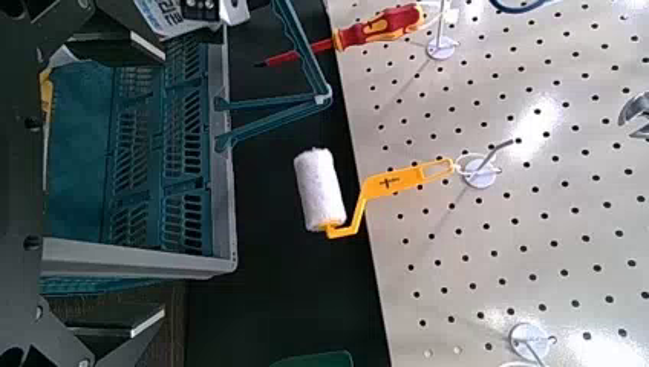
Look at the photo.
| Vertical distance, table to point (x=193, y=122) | 13.1 centimetres |
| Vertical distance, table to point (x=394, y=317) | 1.6 centimetres |
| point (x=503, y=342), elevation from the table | 1.6 centimetres |
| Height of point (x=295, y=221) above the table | 0.0 centimetres |
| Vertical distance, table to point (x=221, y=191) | 13.4 centimetres |
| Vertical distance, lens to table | 40.1 centimetres |
